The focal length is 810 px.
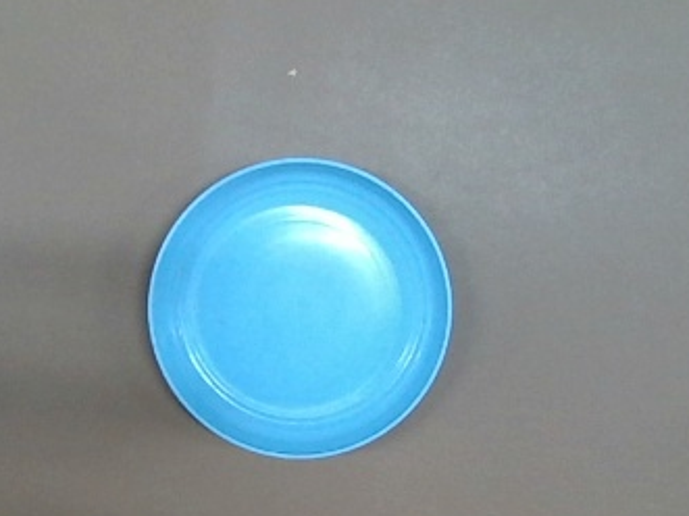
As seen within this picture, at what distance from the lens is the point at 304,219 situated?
1.752 feet

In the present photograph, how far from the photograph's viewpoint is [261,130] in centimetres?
53.4

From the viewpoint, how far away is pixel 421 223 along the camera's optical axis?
525 millimetres

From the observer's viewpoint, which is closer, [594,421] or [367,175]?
[367,175]

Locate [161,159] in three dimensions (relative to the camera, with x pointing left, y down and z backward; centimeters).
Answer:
(12.1, -6.4, -53.2)

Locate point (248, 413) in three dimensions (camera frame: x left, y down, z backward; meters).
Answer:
(0.065, 0.105, -0.533)

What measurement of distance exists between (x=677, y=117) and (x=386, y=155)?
191 millimetres

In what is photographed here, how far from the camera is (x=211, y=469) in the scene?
54.8 centimetres

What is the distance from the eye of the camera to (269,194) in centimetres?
53.0

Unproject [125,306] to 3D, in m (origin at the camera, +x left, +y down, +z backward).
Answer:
(0.148, 0.033, -0.538)

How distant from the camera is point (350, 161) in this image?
539 mm

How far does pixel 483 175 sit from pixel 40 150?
29.2cm

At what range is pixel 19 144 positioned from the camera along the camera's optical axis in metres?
0.527

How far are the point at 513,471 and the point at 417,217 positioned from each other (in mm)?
192

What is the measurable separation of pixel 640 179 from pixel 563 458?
19.5cm

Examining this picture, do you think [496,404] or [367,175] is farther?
[496,404]

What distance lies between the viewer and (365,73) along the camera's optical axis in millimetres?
535

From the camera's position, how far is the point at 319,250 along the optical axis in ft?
1.759

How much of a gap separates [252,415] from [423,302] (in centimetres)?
13.6

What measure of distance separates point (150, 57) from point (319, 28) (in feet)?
0.360
